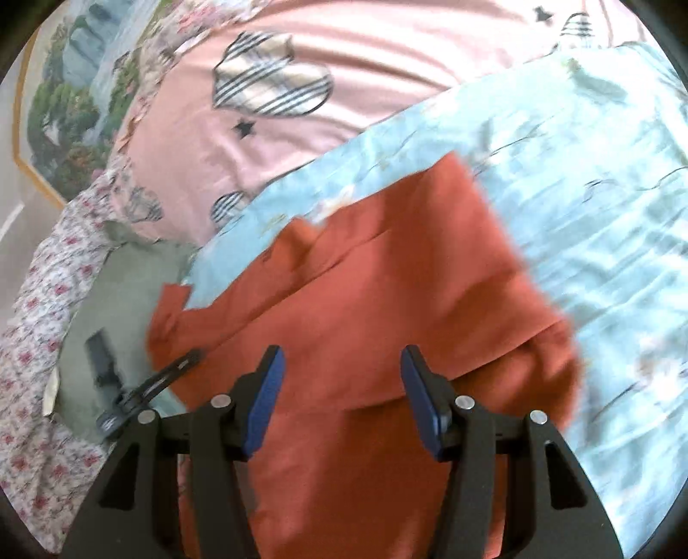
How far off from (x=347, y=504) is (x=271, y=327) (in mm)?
193

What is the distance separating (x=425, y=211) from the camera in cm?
23.1

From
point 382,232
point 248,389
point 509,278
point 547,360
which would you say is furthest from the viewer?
point 382,232

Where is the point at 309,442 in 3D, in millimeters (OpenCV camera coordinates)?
(-30, 148, 214)

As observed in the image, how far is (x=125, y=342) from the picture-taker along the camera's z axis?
469 mm

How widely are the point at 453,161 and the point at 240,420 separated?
263mm

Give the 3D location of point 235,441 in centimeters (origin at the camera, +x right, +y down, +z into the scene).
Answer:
(-3.0, 4.6, 6.2)

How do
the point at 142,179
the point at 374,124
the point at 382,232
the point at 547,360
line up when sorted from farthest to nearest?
1. the point at 142,179
2. the point at 374,124
3. the point at 382,232
4. the point at 547,360

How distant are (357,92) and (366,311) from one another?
325 millimetres

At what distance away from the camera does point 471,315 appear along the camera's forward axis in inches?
6.67

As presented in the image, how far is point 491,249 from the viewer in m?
0.18

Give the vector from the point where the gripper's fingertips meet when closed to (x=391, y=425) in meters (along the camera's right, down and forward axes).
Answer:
(0.037, 0.071, 0.050)

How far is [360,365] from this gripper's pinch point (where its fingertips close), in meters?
0.10

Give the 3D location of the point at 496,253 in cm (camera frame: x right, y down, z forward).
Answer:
(11.8, -2.3, 17.6)

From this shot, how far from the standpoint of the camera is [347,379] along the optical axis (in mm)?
218

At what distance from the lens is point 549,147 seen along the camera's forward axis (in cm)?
17.3

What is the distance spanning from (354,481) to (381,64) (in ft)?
1.60

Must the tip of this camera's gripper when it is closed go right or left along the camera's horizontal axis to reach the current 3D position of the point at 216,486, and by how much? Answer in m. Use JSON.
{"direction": "left", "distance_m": 0.031}

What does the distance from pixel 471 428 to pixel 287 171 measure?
0.48 m

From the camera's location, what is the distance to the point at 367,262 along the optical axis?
268mm

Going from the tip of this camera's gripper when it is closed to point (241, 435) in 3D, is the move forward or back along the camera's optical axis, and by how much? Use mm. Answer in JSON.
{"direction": "back", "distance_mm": 65}

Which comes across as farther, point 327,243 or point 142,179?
point 142,179

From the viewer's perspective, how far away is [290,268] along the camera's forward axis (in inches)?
12.61

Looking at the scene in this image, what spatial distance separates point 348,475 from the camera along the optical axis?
0.571 feet

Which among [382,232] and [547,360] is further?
[382,232]

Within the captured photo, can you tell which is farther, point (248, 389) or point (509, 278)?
point (509, 278)

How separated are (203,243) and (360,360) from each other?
0.58 metres
